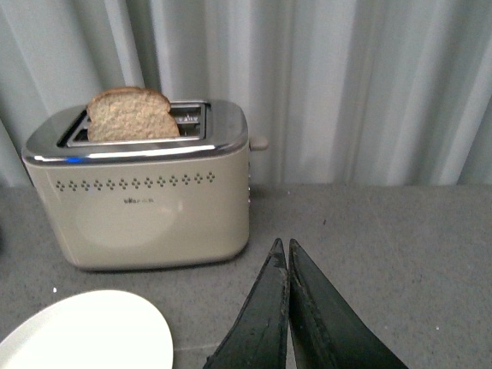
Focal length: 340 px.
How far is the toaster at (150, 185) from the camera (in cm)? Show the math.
Actual size ≈ 23.2 cm
Edge pixels: (36, 190), (248, 181)
Size in pixels = sqrt((248 - 36)^2 + (190 - 181)^2) = 212 px
Depth = focal length * actual size / size in pixels = 340 * 23.2 / 212 = 37.2 cm
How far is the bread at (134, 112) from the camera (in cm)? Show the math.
Actual size ≈ 8.8 cm
Edge pixels: (89, 115), (169, 111)
Size in pixels = sqrt((169 - 89)^2 + (115 - 111)^2) = 80 px
Depth = focal length * actual size / size in pixels = 340 * 8.8 / 80 = 37.4 cm
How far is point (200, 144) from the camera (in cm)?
36.2
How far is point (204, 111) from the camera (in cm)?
43.3
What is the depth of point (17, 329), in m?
0.355
